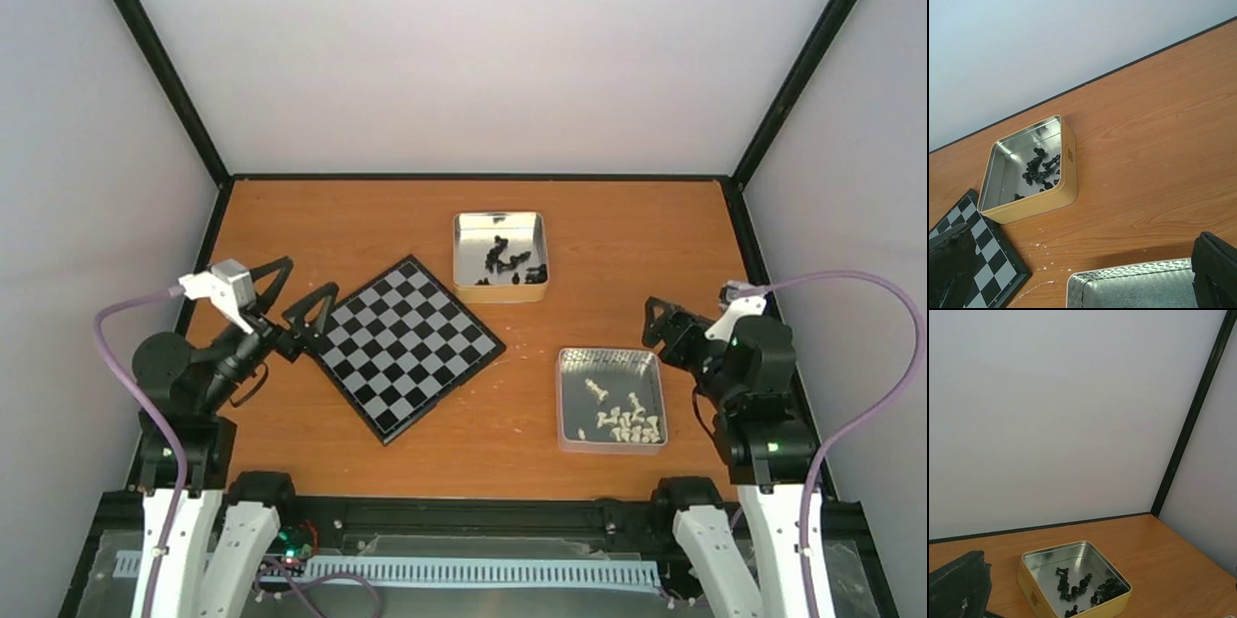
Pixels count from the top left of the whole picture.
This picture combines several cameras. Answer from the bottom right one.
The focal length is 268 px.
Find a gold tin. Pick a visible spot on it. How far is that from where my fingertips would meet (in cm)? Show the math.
Where the fingertips would meet: at (1114, 569), depth ≈ 9.5 cm
Gold tin: at (1041, 596), depth ≈ 47.8 cm
Ahead = object depth − fingertip depth = 47.8 − 9.5 = 38.3 cm
Right of the fingertips ≈ -12.5 cm
Down from the fingertips ≈ 19.1 cm
Straight-line distance = √(ahead² + right² + down²) = √(38.3² + (-12.5)² + 19.1²) = 44.6 cm
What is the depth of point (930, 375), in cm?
48.8
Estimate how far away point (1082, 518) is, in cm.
89.9
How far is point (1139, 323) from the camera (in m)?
0.701
